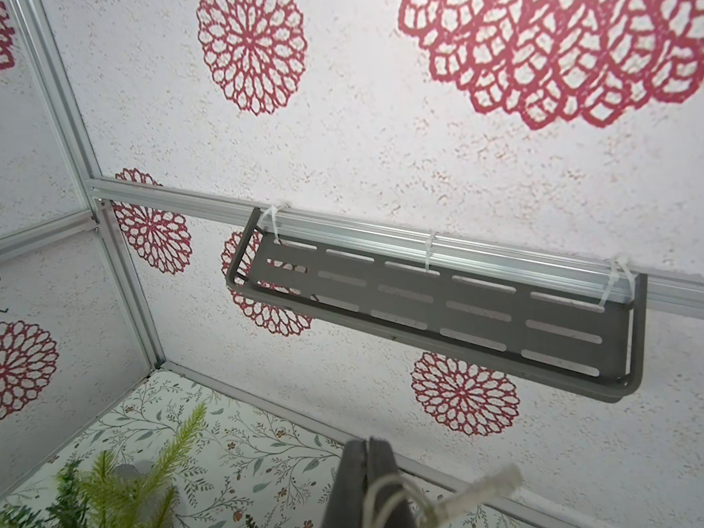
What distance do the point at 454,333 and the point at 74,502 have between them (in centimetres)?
36.0

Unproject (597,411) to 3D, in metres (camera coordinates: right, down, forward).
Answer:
(0.341, 0.190, 0.481)

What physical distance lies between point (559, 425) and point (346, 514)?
573mm

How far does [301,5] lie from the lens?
420 mm

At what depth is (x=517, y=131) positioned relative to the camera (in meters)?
0.38

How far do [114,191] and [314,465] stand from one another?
609mm

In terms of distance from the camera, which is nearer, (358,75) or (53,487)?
(358,75)

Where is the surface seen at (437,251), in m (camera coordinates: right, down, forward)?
(0.110, -0.016, 0.449)

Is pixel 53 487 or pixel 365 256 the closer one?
pixel 365 256

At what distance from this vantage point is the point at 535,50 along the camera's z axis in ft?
1.12

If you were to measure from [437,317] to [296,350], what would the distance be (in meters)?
0.36

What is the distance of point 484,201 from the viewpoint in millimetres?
428

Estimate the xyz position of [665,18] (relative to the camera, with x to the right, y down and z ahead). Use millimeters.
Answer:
(270, -196, 292)

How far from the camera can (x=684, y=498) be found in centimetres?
47.5

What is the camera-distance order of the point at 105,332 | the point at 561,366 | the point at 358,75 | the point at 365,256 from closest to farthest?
the point at 561,366
the point at 358,75
the point at 365,256
the point at 105,332

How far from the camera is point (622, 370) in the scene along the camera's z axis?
1.162 feet

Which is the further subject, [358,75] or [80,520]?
[358,75]

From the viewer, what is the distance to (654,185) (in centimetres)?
34.4

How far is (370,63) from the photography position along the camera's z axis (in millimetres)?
417

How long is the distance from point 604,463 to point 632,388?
283mm

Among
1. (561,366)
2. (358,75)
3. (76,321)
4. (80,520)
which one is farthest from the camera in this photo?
(76,321)

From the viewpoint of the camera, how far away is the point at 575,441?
1.694 ft

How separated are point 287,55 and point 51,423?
82.9 centimetres
